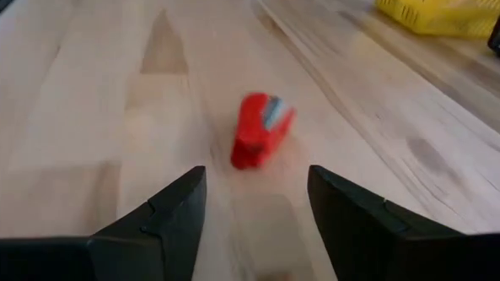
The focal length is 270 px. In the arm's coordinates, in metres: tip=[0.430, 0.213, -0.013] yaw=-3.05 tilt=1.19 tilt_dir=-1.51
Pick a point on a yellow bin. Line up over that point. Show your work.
Yellow bin: pixel (443, 6)
Where the gripper would land: (260, 178)
Error right in the image ≈ 0.192 m
Error up in the image ≈ 0.206 m
Image right, in the arm's axes = (cos(yaw), sin(yaw)) = (cos(-3.05), sin(-3.05)) = (-0.996, -0.091)
Image up, in the arm's axes = (-sin(yaw), cos(yaw)) = (0.091, -0.996)
Move = error right × image right + error up × image up = 0.192 × (-0.996, -0.091) + 0.206 × (0.091, -0.996) = (-0.172, -0.223) m
Goal = tip + move = (0.430, 0.213) + (-0.172, -0.223) = (0.258, -0.010) m
Length of the move = √((-0.172)² + (-0.223)²) = 0.282 m
Lined up before the move (within 0.02 m)? 0.282 ≥ 0.02, so no
